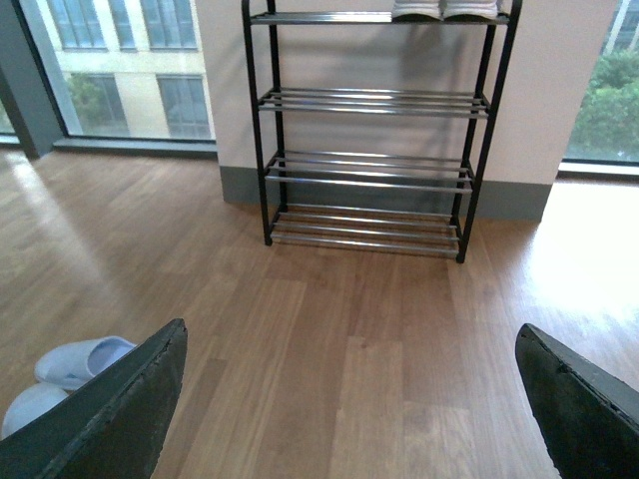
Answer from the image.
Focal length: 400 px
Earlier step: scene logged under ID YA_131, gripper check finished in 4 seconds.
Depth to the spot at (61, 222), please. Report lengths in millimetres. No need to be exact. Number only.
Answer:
1177
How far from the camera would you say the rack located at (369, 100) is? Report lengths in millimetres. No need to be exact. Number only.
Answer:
974
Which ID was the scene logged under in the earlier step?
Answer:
YA_131
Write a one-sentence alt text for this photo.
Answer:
A black metal rack stands against a wall between windows in a room with a wooden floor, with pale slippers lying at the left.
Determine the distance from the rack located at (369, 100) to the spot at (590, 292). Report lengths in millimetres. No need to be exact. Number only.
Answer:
673
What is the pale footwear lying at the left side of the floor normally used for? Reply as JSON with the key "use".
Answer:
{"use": "wearing on the feet, usually indoors"}
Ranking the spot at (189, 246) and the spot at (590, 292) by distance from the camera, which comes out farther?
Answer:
spot at (189, 246)
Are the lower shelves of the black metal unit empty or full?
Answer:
Empty
